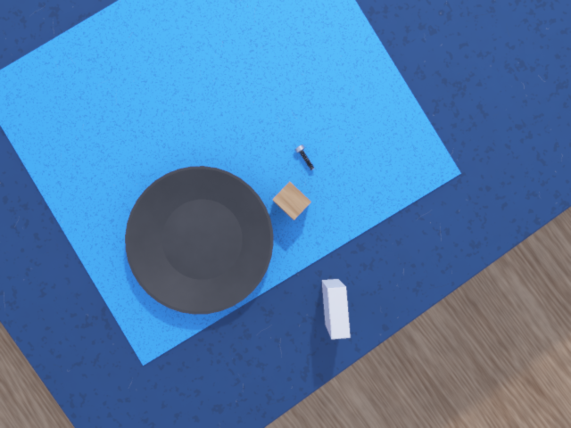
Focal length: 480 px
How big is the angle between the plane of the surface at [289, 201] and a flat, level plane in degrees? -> approximately 0°
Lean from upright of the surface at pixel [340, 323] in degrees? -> approximately 90°
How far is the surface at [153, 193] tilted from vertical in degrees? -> approximately 59°
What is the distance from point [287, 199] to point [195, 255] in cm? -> approximately 12 cm
